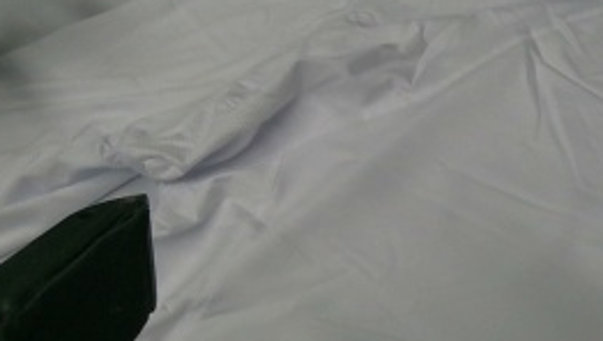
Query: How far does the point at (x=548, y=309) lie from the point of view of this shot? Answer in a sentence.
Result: In this image, the depth of the point at (x=548, y=309) is roughly 16.6 centimeters.
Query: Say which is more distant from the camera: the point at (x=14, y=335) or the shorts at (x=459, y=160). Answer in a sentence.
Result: Of the point at (x=14, y=335) and the shorts at (x=459, y=160), the one farther from the camera is the shorts at (x=459, y=160).
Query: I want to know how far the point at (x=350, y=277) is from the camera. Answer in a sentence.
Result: The depth at the point at (x=350, y=277) is 19.5 centimeters.
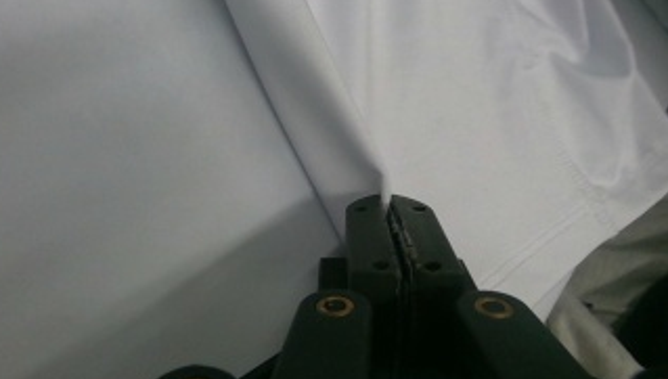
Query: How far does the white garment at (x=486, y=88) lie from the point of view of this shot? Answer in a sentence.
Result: In this image, the depth of the white garment at (x=486, y=88) is roughly 15.8 centimeters.
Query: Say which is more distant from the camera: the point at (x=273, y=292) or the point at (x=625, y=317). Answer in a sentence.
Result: Of the point at (x=273, y=292) and the point at (x=625, y=317), the one farther from the camera is the point at (x=625, y=317).
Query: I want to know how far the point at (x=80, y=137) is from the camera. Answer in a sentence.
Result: The depth at the point at (x=80, y=137) is 9.4 centimeters.
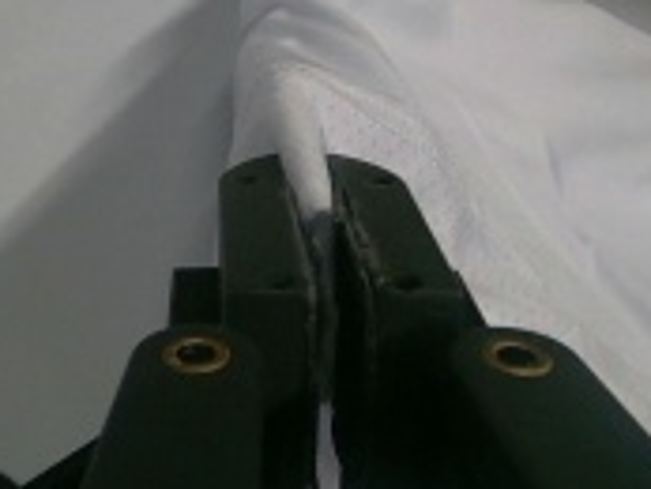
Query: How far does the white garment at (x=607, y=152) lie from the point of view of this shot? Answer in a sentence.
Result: In this image, the depth of the white garment at (x=607, y=152) is roughly 24.2 centimeters.
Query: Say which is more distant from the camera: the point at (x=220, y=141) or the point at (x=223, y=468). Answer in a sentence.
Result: Of the point at (x=220, y=141) and the point at (x=223, y=468), the one farther from the camera is the point at (x=220, y=141).
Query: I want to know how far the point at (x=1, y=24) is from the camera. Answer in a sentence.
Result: The depth at the point at (x=1, y=24) is 16.1 centimeters.
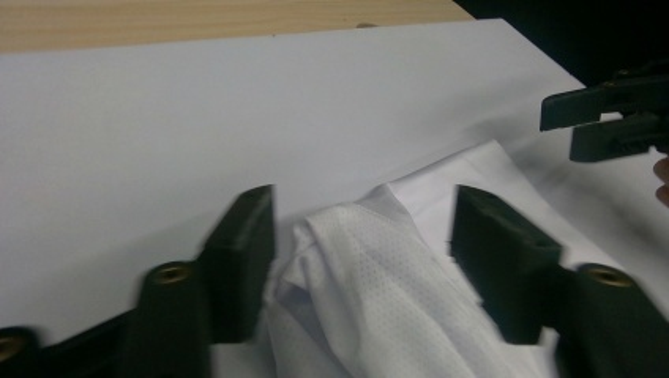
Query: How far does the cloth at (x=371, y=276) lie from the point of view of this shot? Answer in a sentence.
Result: In this image, the depth of the cloth at (x=371, y=276) is roughly 12.6 centimeters.
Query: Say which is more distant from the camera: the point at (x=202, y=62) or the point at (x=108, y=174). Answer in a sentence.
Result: Of the point at (x=202, y=62) and the point at (x=108, y=174), the one farther from the camera is the point at (x=202, y=62).
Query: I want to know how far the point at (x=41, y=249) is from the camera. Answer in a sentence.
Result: The depth at the point at (x=41, y=249) is 12.7 centimeters.
